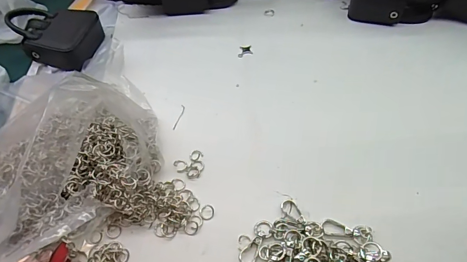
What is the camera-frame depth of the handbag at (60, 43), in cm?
40.3
